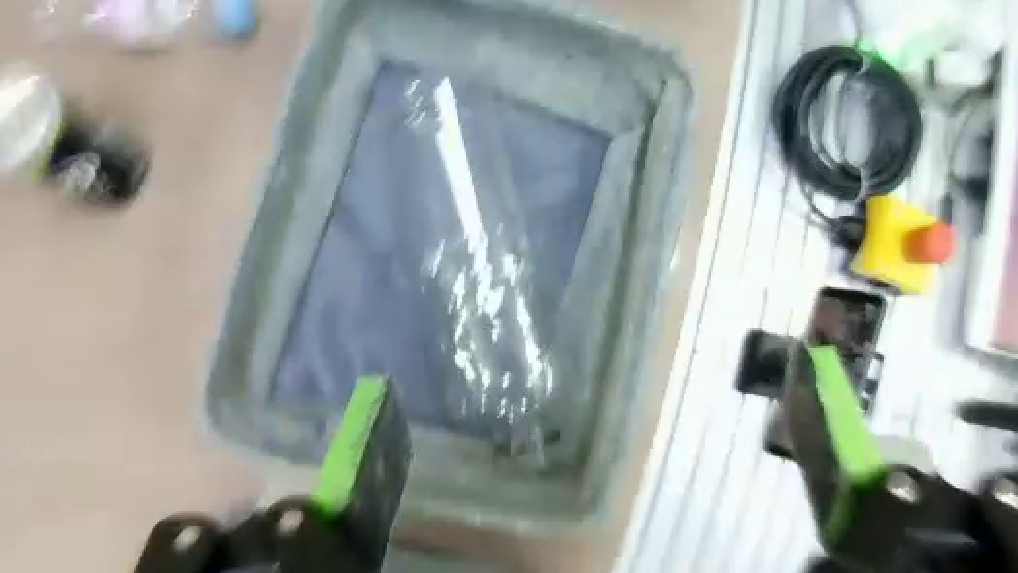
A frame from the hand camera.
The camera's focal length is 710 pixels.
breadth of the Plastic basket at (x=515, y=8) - 22.2 centimeters
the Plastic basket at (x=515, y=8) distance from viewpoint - 39.8 centimeters
